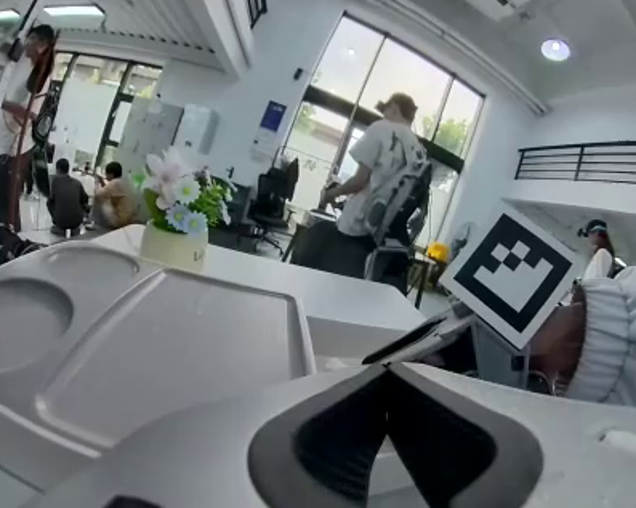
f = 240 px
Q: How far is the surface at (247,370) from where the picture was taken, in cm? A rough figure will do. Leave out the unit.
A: 16
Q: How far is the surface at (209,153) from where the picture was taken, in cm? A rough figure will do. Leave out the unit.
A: 361
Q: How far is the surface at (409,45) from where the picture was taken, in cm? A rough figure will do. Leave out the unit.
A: 346
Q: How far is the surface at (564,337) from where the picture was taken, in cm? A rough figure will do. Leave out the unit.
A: 12
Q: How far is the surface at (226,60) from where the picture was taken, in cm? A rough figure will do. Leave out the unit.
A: 280
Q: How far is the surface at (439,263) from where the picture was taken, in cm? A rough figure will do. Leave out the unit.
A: 421
